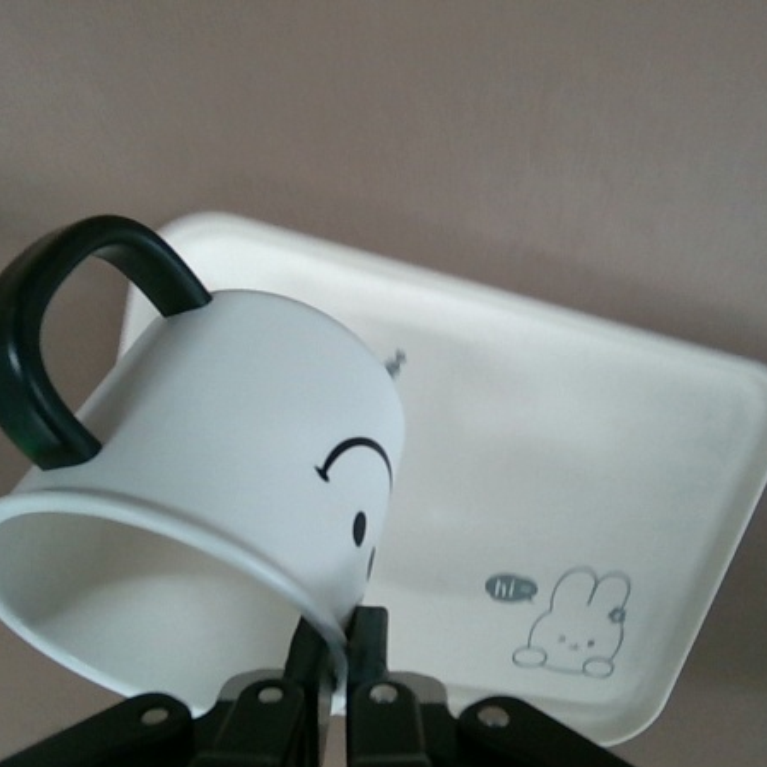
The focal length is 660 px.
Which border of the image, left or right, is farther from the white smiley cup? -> right
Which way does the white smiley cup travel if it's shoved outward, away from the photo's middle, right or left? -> left
